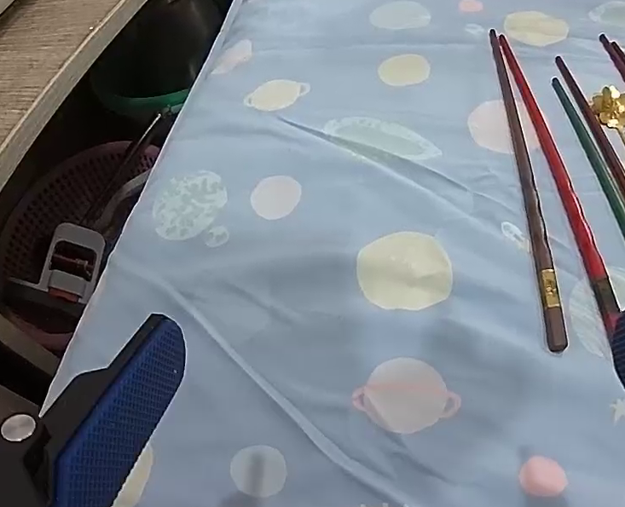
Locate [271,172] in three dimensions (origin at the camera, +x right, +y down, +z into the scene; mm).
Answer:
(-25, -47, 309)

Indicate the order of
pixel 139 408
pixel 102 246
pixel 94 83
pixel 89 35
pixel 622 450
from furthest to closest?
pixel 94 83 > pixel 102 246 > pixel 89 35 > pixel 622 450 > pixel 139 408

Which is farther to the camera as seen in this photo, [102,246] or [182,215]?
[102,246]

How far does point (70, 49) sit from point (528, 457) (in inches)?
14.79

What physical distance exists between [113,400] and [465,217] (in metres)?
0.21

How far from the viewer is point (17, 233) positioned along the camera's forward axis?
621 mm

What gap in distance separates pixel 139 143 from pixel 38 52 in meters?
0.29

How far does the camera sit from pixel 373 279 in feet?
0.83

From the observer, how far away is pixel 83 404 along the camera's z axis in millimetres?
86

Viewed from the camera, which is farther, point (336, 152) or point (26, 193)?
point (26, 193)

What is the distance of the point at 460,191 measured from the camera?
26.9 centimetres

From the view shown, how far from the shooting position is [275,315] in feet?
0.84

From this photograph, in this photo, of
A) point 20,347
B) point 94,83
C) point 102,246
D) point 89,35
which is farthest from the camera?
point 94,83

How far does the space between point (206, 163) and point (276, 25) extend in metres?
0.15

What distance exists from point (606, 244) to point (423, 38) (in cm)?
20.6

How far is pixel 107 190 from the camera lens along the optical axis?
64.8 centimetres

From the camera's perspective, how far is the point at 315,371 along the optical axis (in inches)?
9.24

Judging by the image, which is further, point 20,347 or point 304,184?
point 20,347

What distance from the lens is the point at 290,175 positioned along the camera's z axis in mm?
303

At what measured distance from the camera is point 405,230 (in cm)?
26.5

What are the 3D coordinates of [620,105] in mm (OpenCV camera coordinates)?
(186, -86, 270)

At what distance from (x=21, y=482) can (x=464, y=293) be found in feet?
0.68

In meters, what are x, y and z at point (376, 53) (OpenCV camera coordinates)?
(0.044, -0.142, 0.351)
